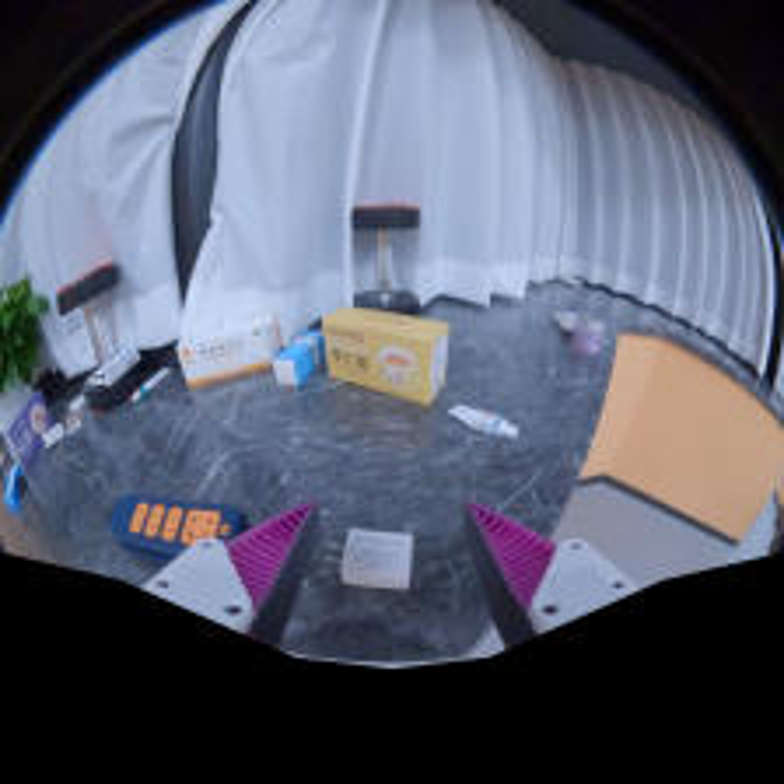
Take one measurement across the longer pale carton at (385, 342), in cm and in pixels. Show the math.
Actual size ≈ 10.4 cm
Edges: (378, 390), (389, 317)
Size in pixels = √((389 - 378)² + (390 - 317)²) = 74 px
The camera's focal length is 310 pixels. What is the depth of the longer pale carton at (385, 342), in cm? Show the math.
Depth = focal length · actual size / size in pixels = 310 · 10.4 / 74 = 43.6 cm
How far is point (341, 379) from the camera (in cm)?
47.5
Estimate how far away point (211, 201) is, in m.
0.389
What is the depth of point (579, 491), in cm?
130.9
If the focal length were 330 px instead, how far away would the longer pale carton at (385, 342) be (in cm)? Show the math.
Depth = focal length · actual size / size in pixels = 330 · 10.4 / 74 = 46.4 cm
